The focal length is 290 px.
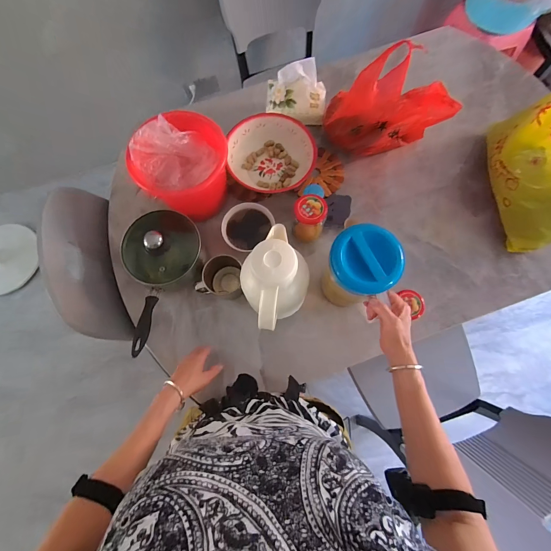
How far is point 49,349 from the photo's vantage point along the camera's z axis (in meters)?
1.305

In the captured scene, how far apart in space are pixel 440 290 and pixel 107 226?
87.0cm

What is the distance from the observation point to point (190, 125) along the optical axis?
0.624 meters

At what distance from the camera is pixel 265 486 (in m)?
0.237

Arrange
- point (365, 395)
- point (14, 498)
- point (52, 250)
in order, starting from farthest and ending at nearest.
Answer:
point (14, 498), point (365, 395), point (52, 250)

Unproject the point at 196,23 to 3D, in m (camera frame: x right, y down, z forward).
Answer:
(-0.353, -1.127, 1.281)

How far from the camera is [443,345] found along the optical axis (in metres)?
0.998

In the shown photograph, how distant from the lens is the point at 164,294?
699mm

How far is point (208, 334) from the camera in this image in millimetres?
679

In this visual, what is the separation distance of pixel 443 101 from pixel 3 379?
2148mm

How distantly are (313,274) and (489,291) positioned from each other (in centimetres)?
42.0

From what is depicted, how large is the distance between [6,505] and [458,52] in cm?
250.5

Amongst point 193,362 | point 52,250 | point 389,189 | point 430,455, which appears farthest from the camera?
point 389,189

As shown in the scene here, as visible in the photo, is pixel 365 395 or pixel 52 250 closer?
pixel 52 250

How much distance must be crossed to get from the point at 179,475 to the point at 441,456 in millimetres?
351

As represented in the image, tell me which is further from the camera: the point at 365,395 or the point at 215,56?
the point at 215,56

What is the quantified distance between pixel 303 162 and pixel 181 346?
1.857ft

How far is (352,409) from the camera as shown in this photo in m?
1.277

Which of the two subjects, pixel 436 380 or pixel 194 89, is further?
pixel 194 89

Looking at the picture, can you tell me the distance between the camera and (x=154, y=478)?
0.241 m

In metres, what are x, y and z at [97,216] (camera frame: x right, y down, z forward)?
(-0.461, -0.153, 0.739)

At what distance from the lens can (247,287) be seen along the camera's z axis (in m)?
0.552

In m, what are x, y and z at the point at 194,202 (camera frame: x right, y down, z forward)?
(-0.192, -0.172, 0.673)
